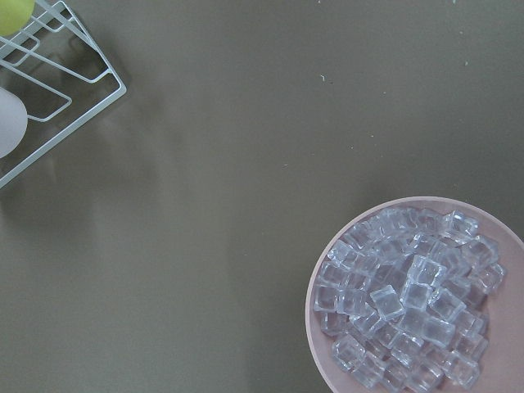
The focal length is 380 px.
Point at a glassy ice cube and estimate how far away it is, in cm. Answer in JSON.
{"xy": [424, 270], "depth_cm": 34.7}
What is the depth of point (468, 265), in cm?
34.5
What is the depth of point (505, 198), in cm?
40.3
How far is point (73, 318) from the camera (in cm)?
43.4
